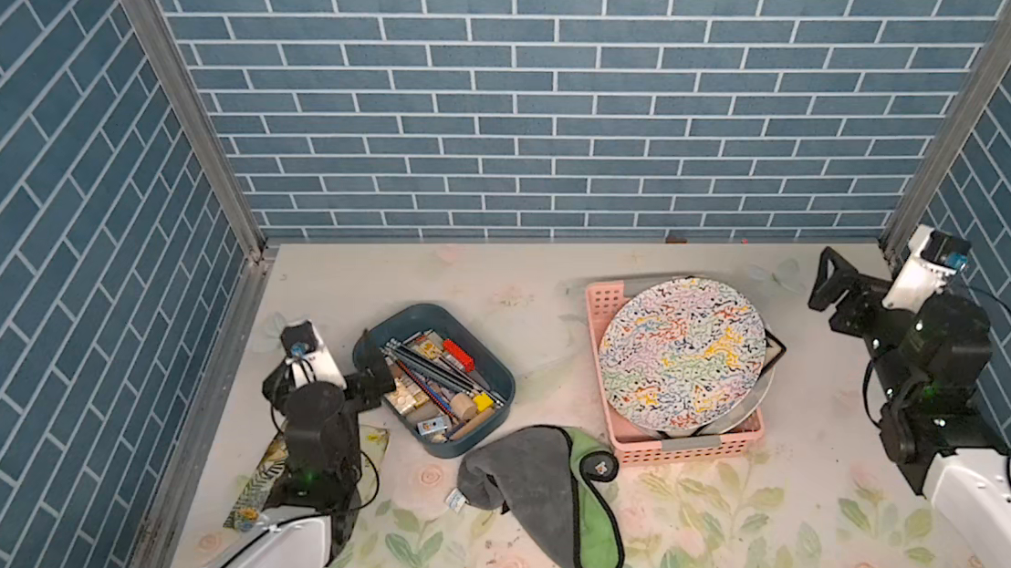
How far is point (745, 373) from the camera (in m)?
0.93
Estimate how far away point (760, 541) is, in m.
0.89
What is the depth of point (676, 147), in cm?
110.9
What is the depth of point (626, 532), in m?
0.89
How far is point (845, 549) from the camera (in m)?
0.89
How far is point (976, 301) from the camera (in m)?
1.04
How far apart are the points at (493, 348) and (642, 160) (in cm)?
40.2
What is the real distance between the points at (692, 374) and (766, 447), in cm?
15.1
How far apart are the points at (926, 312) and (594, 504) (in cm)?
46.5
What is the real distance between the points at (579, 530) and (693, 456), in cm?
19.1
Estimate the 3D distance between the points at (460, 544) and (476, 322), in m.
0.36
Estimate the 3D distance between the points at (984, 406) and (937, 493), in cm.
55.6
